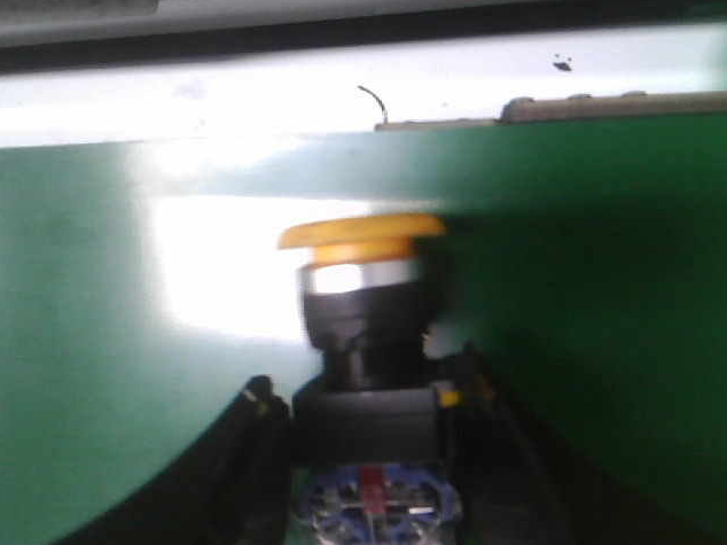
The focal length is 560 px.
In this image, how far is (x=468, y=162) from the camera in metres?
0.145

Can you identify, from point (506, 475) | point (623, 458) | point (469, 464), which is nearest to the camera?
point (506, 475)

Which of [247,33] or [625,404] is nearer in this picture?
[625,404]

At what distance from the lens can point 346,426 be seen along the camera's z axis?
0.103 metres

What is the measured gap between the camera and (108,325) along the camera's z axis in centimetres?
15.5

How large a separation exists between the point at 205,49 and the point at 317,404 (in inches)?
7.20

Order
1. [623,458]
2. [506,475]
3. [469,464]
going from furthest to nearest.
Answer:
[623,458], [469,464], [506,475]

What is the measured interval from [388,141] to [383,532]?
0.302 ft

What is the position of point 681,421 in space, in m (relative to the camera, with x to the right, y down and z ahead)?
(0.077, 0.036, 0.139)

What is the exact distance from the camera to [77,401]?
15.6 cm

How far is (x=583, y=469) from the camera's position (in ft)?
0.255

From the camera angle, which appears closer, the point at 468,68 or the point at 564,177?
the point at 564,177

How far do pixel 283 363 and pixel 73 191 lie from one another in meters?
0.076

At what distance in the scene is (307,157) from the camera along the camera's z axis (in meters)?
0.150

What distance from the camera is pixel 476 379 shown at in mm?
107

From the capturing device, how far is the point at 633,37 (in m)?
0.212

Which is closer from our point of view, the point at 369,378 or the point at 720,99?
the point at 369,378

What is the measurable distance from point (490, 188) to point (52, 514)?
0.146m

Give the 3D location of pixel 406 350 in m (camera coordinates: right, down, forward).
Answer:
(0.008, 0.015, 0.107)

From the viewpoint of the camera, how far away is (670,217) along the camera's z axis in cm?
14.0

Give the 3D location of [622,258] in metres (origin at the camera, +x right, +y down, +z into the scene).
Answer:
(0.064, -0.003, 0.140)

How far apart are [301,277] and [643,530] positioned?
68 millimetres

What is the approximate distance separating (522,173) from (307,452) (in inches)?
3.39
